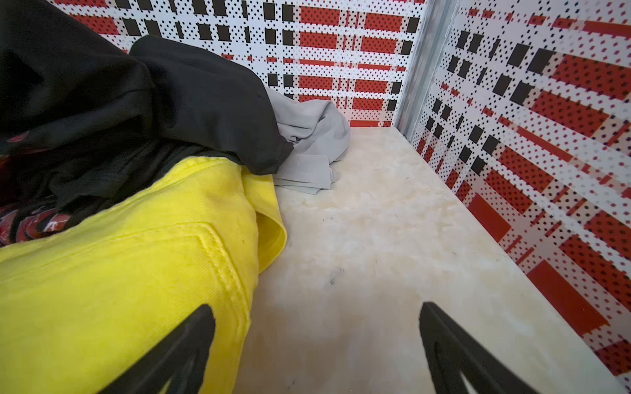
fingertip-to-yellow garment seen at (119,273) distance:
9.8 cm.
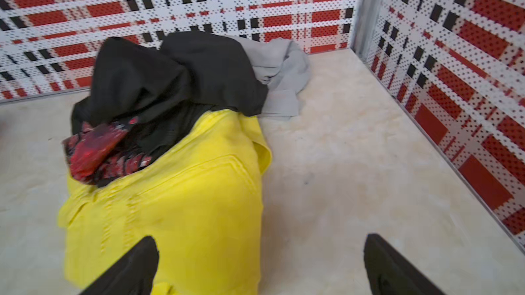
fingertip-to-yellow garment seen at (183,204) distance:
13.8 cm.
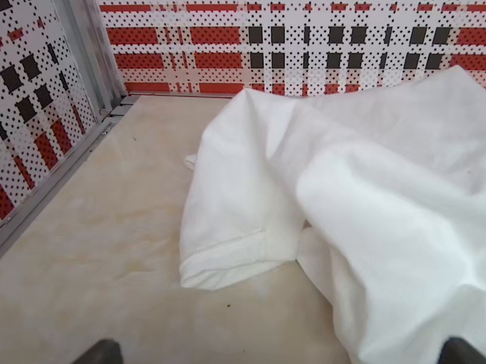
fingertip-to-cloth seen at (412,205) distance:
11.3 cm.
